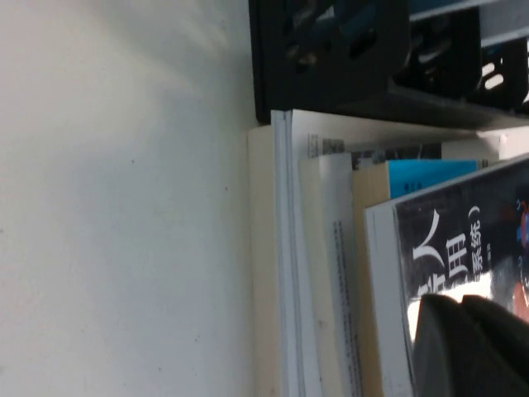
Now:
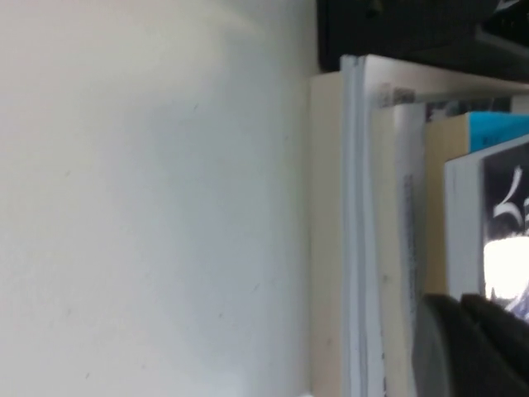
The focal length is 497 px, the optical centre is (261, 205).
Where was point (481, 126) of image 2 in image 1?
[400, 173]
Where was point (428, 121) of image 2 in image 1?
[355, 169]
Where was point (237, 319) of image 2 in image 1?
[175, 370]
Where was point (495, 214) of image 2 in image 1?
[414, 257]
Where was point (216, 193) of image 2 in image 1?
[151, 245]
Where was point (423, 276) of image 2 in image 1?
[356, 319]
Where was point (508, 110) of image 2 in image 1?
[438, 156]
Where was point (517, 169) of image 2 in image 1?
[435, 213]
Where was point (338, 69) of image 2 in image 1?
[270, 122]
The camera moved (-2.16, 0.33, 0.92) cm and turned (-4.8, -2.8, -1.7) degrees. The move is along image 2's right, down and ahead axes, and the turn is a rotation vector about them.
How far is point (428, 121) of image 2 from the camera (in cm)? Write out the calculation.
In image 1: (355, 169)
Lens distortion: small
With the camera's turn undone = (355, 169) rotated by (4.8, 2.8, 1.7) degrees = (383, 129)
Shift in x = 383 - 428 = -45 px
Pixels from centre = 383 - 261 = 122 px
Depth = (focal length × move right - pixels from centre × move ahead) / shift = (497 × (-2.16) - 122 × 0.92) / (-45) = (-1073.52 - 112.24) / (-45) = -1185.76 / (-45) = 26.4 cm
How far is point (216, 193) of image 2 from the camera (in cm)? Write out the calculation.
In image 1: (151, 245)
Lens distortion: small
With the camera's turn undone = (151, 245) rotated by (4.8, 2.8, 1.7) degrees = (176, 200)
Shift in x = 176 - 216 = -40 px
Pixels from centre = 176 - 261 = -85 px
Depth = (focal length × move right - pixels from centre × move ahead) / shift = (497 × (-2.16) - (-85) × 0.92) / (-40) = (-1073.52 - (-78.2)) / (-40) = -995.32 / (-40) = 24.9 cm
